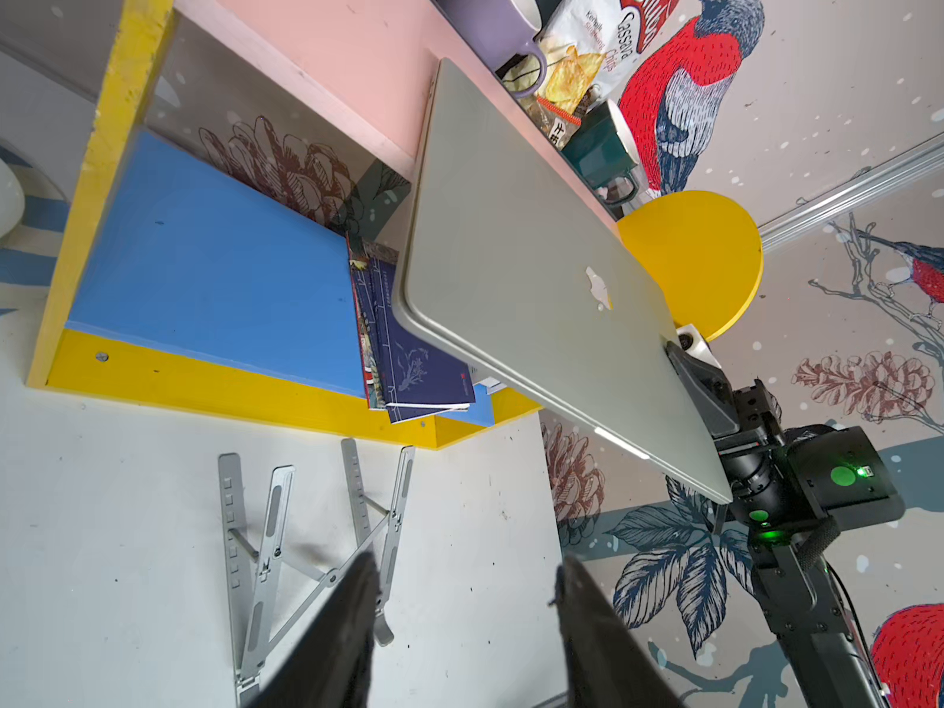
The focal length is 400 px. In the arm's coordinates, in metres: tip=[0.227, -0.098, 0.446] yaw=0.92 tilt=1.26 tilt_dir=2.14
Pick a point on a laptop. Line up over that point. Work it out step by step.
Laptop: at (523, 288)
Where the gripper would land: (92, 634)
Offset right in the image ≈ 0.038 m
Offset up in the image ≈ 0.117 m
Image right, in the arm's axes = (cos(yaw), sin(yaw)) = (cos(0.92), sin(0.92)) = (0.606, 0.796)
Image up, in the arm's axes = (-sin(yaw), cos(yaw)) = (-0.796, 0.606)
Move = offset right × image right + offset up × image up = 0.038 × (0.606, 0.796) + 0.117 × (-0.796, 0.606) = (-0.070, 0.101) m
Target = tip + move = (0.227, -0.098) + (-0.070, 0.101) = (0.157, 0.003) m
Length of the move = √((-0.070)² + 0.101²) = 0.123 m
Lined up to begin with (within 0.02 m)? 0.123 ≥ 0.02, so no
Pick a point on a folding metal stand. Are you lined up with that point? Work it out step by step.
Folding metal stand: at (248, 632)
Where the gripper would land: (92, 634)
Offset right in the image ≈ 0.112 m
Offset up in the image ≈ 0.005 m
Image right, in the arm's axes = (cos(yaw), sin(yaw)) = (cos(0.92), sin(0.92)) = (0.606, 0.796)
Image up, in the arm's axes = (-sin(yaw), cos(yaw)) = (-0.796, 0.606)
Move = offset right × image right + offset up × image up = 0.112 × (0.606, 0.796) + 0.005 × (-0.796, 0.606) = (0.064, 0.092) m
Target = tip + move = (0.227, -0.098) + (0.064, 0.092) = (0.291, -0.006) m
Length of the move = √(0.064² + 0.092²) = 0.112 m
Lined up (within 0.02 m)? 0.112 ≥ 0.02, so no
